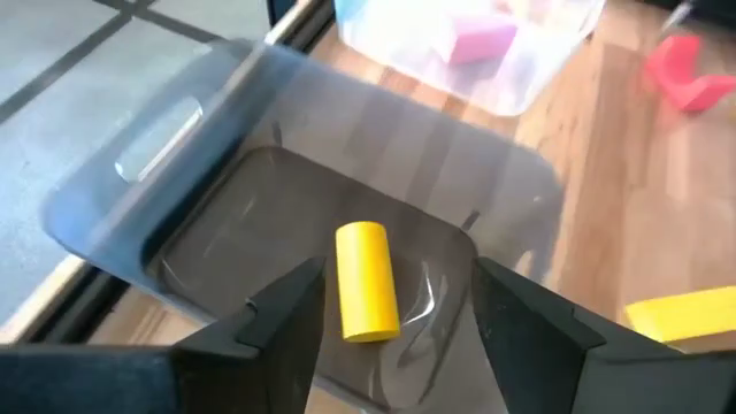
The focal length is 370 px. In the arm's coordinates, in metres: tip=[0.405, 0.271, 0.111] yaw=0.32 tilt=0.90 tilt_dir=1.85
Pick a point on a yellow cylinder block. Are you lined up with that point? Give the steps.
Yellow cylinder block: pixel (367, 282)
Where the gripper would land if lowered straight down: (379, 350)
Error right in the picture: about -0.008 m
Error up in the picture: about 0.028 m
Picture right, in the arm's axes = (cos(yaw), sin(yaw)) = (cos(0.32), sin(0.32)) = (0.949, 0.315)
Picture up, in the arm's axes = (-sin(yaw), cos(yaw)) = (-0.315, 0.949)
Move = error right * picture right + error up * picture up = -0.008 * (0.949, 0.315) + 0.028 * (-0.315, 0.949) = (-0.016, 0.024) m
New position = tip + move = (0.405, 0.271) + (-0.016, 0.024) = (0.389, 0.295) m
Distance to move = sqrt((-0.016)^2 + 0.024^2) = 0.029 m
Lined up (within 0.02 m)? 0.029 >= 0.02, so no
